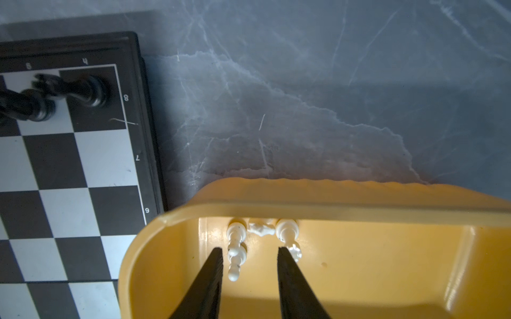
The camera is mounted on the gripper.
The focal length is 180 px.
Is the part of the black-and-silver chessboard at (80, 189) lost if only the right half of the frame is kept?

yes

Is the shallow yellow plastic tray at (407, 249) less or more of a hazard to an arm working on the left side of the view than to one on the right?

less

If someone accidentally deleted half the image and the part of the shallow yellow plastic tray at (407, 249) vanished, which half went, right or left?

right

